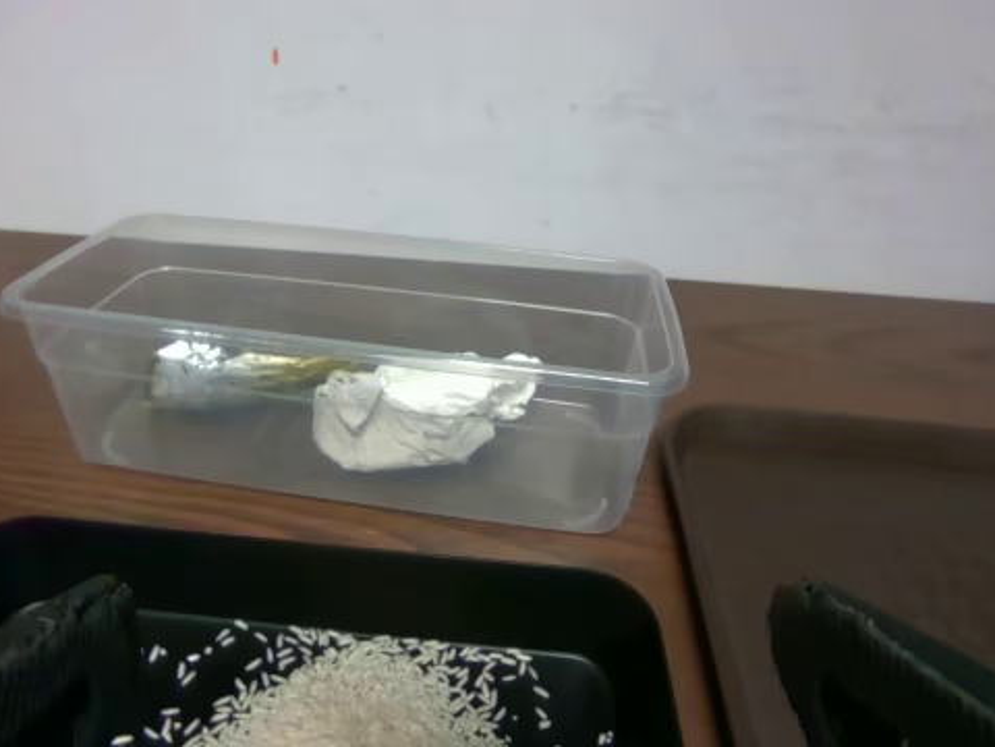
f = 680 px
In the end effector's frame, what is the left/right and up/down move toward the black tray located at (562, 613), in mm? No need to be exact. -> 44 mm right; 131 mm down
what is distance of the black tray located at (562, 613) to the camera
I need it in mm. No need to be exact. -> 268 mm
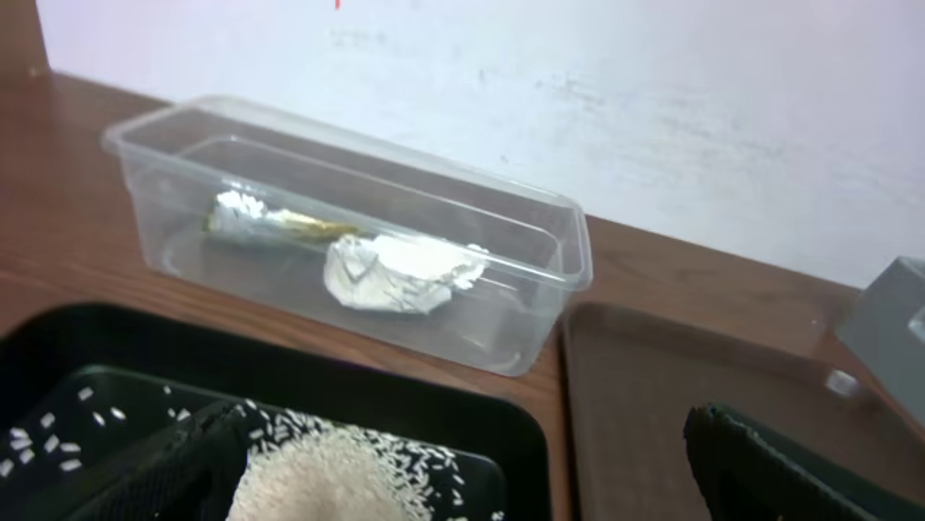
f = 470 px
what is distance of the black tray located at (113, 349) to the camera
I need it in mm. No need to be exact. -> 257 mm
